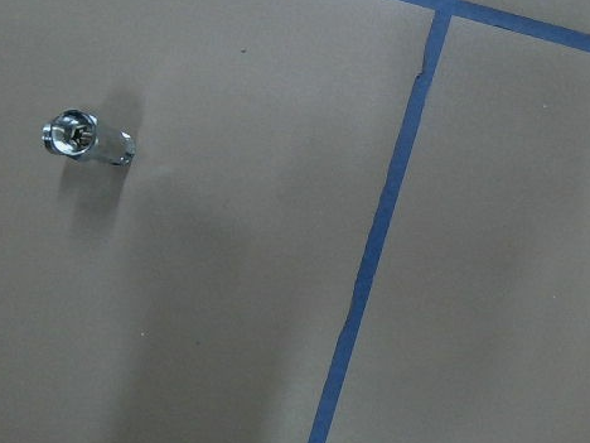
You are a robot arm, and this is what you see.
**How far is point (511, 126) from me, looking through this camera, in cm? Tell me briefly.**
The depth of point (511, 126) is 33.7 centimetres.

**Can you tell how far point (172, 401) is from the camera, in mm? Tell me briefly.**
Looking through the camera, point (172, 401) is about 355 millimetres away.

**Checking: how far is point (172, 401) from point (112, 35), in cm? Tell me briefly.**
The 3D distance between point (172, 401) and point (112, 35) comes to 22.5 centimetres.

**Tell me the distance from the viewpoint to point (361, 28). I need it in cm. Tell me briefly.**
Point (361, 28) appears at a camera distance of 34.8 centimetres.

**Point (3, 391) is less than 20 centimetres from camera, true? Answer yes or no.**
No

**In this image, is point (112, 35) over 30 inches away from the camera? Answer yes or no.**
No

